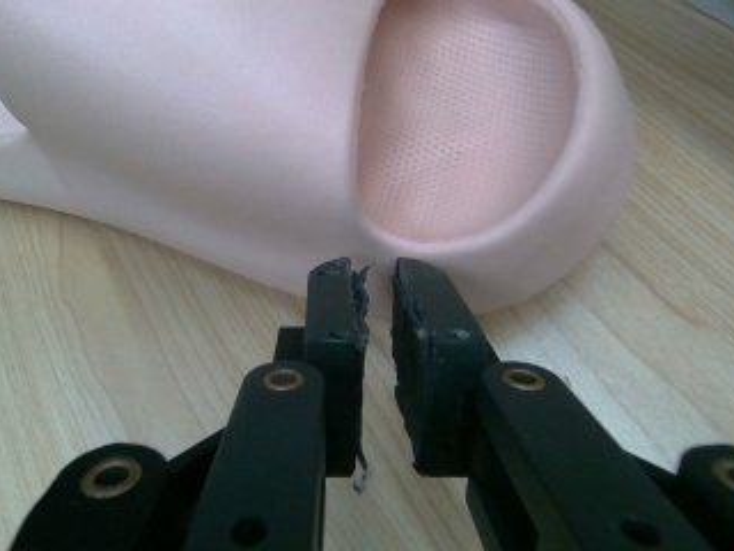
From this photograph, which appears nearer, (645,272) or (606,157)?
(606,157)

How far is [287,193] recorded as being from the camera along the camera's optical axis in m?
0.085

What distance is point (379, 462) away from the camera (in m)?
0.125

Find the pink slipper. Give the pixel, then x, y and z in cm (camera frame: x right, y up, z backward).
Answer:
(193,138), at (-3.0, 2.3, -8.4)

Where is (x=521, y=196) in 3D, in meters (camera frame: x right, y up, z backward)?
(0.028, 0.014, -0.092)

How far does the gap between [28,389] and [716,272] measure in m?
0.196

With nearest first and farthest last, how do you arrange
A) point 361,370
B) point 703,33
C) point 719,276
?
point 361,370, point 719,276, point 703,33

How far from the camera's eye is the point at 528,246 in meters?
0.091

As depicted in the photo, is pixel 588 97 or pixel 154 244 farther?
pixel 154 244

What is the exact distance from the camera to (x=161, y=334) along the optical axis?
146mm

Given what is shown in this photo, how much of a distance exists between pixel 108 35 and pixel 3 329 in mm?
122

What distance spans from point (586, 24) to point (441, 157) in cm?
3.6

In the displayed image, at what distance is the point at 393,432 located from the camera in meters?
0.127

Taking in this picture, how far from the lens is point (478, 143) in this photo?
0.098m

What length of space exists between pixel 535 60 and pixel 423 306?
5.5cm

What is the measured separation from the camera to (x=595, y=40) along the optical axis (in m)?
0.095

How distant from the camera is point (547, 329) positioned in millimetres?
131

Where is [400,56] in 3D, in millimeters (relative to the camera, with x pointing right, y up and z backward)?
(7, 47, -107)
